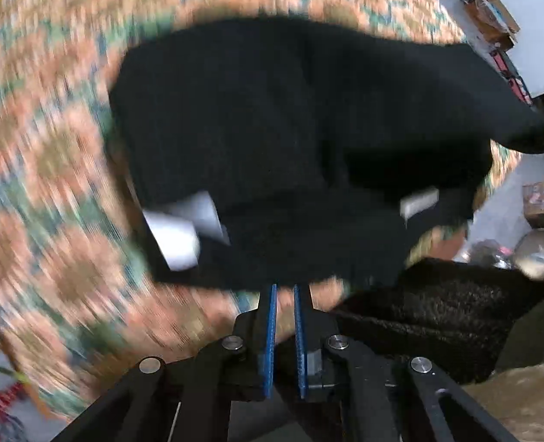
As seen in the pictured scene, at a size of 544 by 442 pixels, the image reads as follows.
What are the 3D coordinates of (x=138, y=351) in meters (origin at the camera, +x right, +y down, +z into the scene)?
(-0.103, 0.099, 0.168)

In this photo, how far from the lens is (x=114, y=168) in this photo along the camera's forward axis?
0.573 feet

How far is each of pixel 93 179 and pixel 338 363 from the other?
0.201 m

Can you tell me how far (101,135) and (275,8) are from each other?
0.237 metres

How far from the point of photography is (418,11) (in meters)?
0.337

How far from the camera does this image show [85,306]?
6.20 inches

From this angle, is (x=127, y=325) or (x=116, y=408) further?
(x=127, y=325)

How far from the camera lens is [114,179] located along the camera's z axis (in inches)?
6.85

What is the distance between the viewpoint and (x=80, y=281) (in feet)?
0.520

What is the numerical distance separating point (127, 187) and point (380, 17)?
404mm

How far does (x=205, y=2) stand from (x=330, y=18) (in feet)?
0.510

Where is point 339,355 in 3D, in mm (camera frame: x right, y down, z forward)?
(18, 36, 63)

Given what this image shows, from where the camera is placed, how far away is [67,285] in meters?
0.154

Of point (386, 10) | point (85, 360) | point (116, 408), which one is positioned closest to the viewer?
point (116, 408)

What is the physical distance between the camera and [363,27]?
10.72 inches

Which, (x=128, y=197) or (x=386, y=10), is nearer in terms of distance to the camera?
(x=128, y=197)

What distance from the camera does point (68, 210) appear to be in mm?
161
